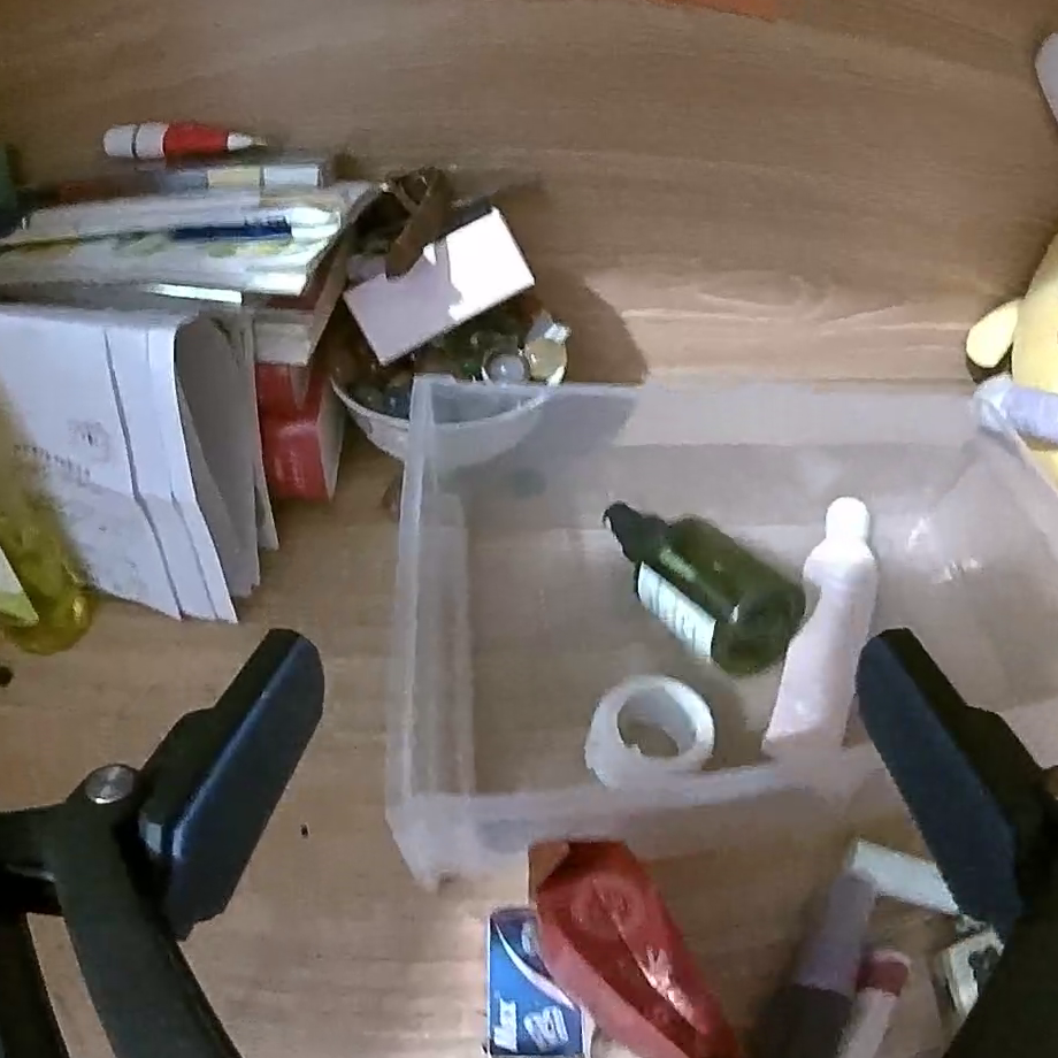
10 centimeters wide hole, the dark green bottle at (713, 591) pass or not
Yes

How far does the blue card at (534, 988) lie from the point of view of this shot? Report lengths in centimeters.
15.7 centimeters

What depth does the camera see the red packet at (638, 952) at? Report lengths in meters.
0.127 meters

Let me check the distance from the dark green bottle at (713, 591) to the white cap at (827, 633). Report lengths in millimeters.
55 millimeters

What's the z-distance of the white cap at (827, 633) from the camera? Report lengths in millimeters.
250 millimeters

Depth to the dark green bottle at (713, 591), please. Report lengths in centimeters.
23.3 centimeters

